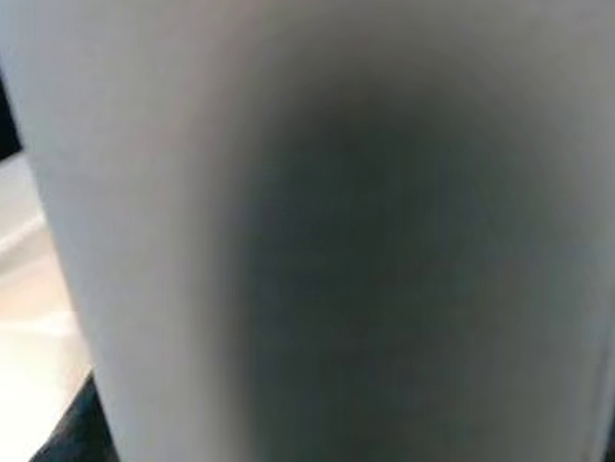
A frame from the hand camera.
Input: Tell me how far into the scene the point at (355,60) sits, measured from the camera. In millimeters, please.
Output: About 43 mm
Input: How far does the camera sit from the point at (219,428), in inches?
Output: About 2.2 in
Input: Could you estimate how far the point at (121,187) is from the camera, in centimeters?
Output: About 4.9 cm
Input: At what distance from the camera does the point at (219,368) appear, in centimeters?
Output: About 5.3 cm
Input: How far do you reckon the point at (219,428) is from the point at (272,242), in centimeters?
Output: About 1.8 cm
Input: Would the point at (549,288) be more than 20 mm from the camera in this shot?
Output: Yes
